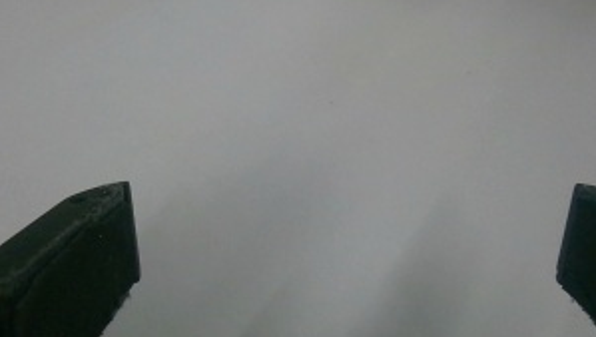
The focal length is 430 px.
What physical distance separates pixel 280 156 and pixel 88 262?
11.1 cm

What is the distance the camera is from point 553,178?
178 mm

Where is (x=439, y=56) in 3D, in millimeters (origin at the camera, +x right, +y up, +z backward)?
(73, 57, -220)

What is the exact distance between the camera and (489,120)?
196 millimetres

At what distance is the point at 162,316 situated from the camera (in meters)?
0.138

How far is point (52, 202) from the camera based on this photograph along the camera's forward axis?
0.160m

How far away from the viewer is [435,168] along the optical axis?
0.178 meters

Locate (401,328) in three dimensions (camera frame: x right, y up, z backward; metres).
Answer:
(0.034, -0.052, -0.140)

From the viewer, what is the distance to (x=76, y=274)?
0.224 feet

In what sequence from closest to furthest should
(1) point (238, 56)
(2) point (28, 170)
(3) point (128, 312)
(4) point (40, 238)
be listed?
(4) point (40, 238)
(3) point (128, 312)
(2) point (28, 170)
(1) point (238, 56)

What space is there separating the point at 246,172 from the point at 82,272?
104mm

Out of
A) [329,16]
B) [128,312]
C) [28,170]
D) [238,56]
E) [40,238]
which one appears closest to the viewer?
[40,238]

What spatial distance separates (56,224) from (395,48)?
189 millimetres

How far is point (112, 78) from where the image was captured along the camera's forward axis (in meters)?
0.199

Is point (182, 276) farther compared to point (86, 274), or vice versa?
point (182, 276)

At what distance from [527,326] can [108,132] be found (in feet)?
0.568

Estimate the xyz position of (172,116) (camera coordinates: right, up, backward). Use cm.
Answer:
(-5.4, 2.2, -18.7)

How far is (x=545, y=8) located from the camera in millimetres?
251

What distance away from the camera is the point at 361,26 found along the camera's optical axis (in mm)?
231

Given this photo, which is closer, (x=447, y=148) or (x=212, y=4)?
(x=447, y=148)

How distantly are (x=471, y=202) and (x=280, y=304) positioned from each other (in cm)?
8.5

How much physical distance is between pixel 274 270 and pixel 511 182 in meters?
0.104
